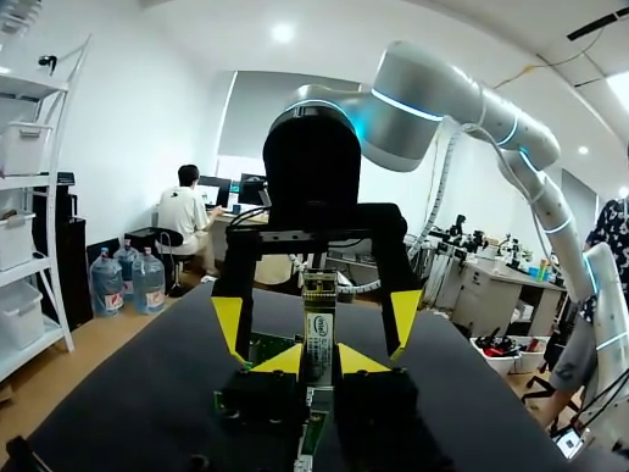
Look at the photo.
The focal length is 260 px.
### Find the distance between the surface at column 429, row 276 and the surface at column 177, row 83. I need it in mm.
Around 3456 mm, point to point.

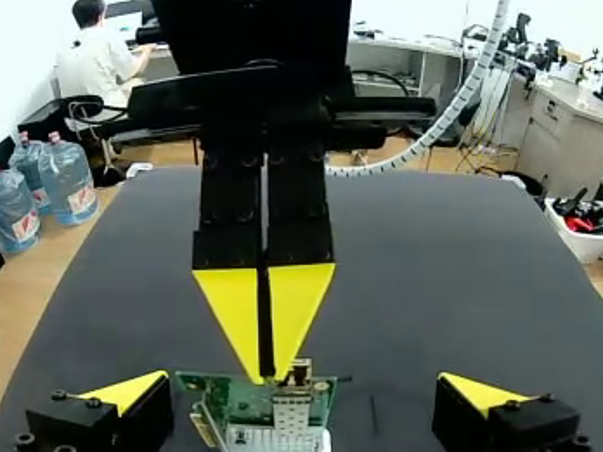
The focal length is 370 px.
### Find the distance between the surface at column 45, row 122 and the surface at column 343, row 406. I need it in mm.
Around 2285 mm, point to point.

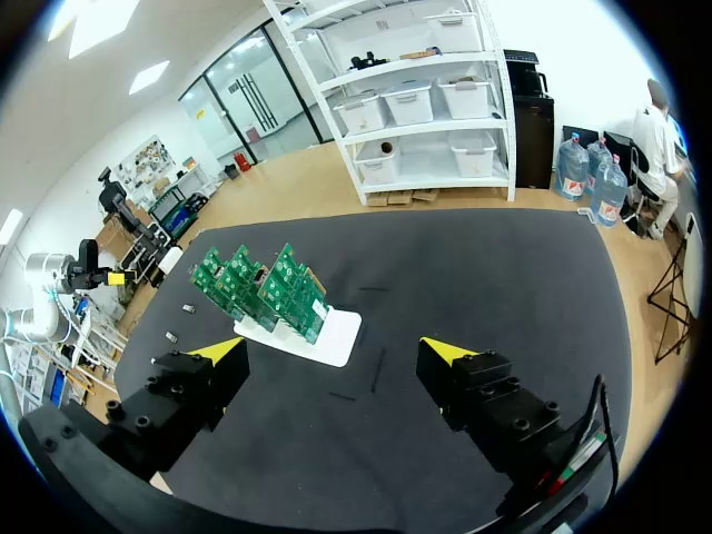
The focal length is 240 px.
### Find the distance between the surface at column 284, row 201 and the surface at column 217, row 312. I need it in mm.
Around 2117 mm, point to point.

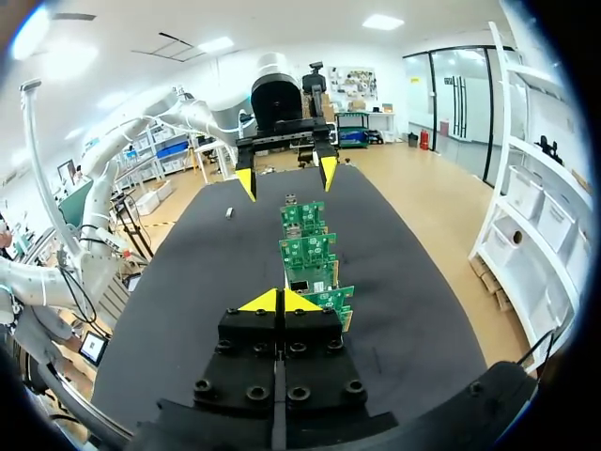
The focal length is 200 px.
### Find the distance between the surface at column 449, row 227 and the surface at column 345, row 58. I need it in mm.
Around 3972 mm, point to point.

